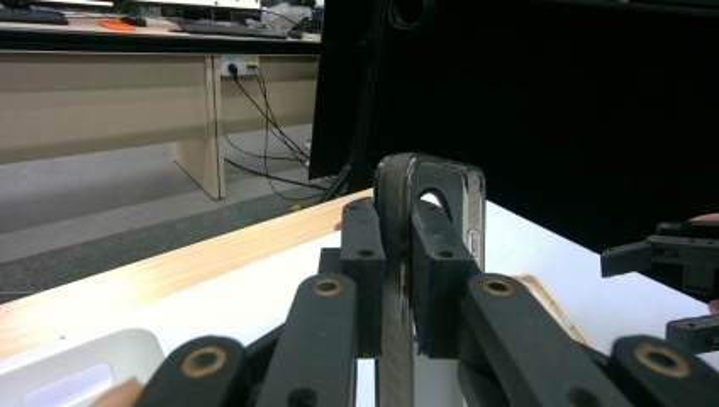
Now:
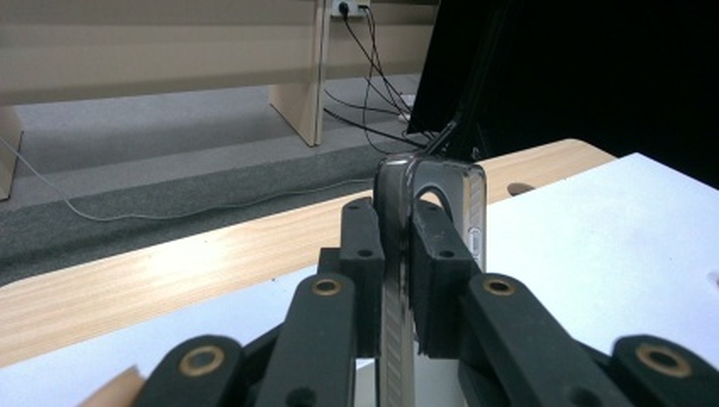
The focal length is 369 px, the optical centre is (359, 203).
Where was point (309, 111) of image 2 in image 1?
[210, 165]
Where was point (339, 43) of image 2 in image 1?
[232, 100]
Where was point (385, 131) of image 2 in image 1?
[291, 178]
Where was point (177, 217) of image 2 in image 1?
hidden
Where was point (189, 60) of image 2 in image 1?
[69, 124]
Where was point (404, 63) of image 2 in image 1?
[295, 115]
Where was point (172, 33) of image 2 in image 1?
[46, 98]
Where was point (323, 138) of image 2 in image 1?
[227, 190]
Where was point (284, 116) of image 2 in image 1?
[188, 171]
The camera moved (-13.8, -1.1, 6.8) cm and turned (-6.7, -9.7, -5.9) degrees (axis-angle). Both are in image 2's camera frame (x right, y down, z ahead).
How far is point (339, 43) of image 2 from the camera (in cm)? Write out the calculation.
Same point in image 1: (232, 100)
Lens distortion: small
Without the rotation = (232, 100) rotated by (6.7, 9.7, 5.9) degrees = (308, 47)
Shift in x = 308 - 339 = -31 px
Pixels from centre = 308 - 359 = -51 px
Depth = (focal length × move right - pixels from centre × move ahead) / shift = (369 × (-13.8) - (-51) × 6.8) / (-31) = (-5092.2 - (-346.8)) / (-31) = -4745.4 / (-31) = 153.1 cm
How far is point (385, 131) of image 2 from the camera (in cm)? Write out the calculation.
Same point in image 1: (291, 178)
Lens distortion: small
Without the rotation = (291, 178) rotated by (6.7, 9.7, 5.9) degrees = (359, 131)
Shift in x = 359 - 385 = -26 px
Pixels from centre = 359 - 359 = 0 px
Depth = (focal length × move right - pixels from centre × move ahead) / shift = (369 × (-13.8) - 0 × 6.8) / (-26) = (-5092.2 - 0) / (-26) = -5092.2 / (-26) = 195.9 cm
